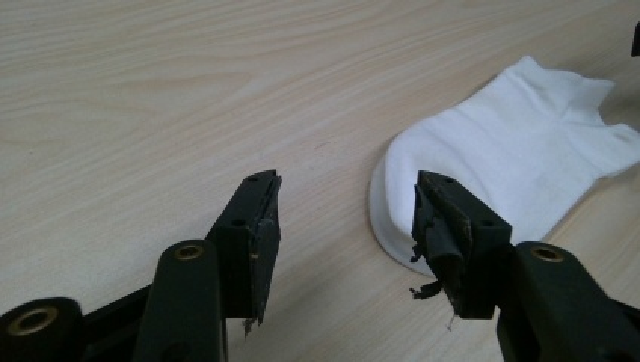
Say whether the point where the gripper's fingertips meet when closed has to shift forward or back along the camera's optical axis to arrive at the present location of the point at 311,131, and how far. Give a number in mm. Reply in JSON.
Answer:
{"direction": "forward", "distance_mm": 59}

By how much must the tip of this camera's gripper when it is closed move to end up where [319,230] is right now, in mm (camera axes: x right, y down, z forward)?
(-10, 14, 32)

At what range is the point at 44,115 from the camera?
0.485 feet

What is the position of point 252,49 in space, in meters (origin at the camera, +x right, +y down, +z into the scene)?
(-0.040, -0.080, 0.196)

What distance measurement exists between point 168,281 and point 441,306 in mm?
116

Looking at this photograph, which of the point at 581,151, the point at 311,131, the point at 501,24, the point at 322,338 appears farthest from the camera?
the point at 501,24

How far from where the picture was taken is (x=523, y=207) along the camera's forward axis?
0.563ft

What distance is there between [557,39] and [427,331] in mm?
279

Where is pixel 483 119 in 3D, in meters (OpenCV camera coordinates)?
(0.099, -0.037, 0.197)

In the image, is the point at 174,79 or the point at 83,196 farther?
the point at 174,79

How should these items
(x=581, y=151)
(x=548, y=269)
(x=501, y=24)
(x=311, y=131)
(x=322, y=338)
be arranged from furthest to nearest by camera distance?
(x=501, y=24) > (x=581, y=151) > (x=311, y=131) > (x=322, y=338) > (x=548, y=269)

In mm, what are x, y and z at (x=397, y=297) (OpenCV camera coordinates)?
(32, 49, 136)

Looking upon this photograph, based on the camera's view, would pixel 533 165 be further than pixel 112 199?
Yes

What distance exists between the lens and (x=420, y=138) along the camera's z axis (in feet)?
0.574

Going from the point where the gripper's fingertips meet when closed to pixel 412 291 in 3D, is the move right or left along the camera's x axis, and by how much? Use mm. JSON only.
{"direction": "right", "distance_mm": 29}

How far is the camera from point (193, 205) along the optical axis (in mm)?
140

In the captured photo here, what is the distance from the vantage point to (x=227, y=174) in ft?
0.494

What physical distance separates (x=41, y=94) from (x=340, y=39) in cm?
16.7

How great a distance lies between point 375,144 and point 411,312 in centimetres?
8.6

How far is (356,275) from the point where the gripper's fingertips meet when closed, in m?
0.041

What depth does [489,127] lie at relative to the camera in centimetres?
19.6

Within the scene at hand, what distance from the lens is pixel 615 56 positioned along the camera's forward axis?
279 millimetres

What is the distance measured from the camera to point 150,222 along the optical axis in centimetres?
13.3

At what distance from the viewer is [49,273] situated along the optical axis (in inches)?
4.59

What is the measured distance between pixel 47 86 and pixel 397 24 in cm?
21.7

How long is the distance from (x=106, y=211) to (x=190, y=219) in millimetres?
33

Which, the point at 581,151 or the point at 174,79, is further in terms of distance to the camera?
the point at 581,151
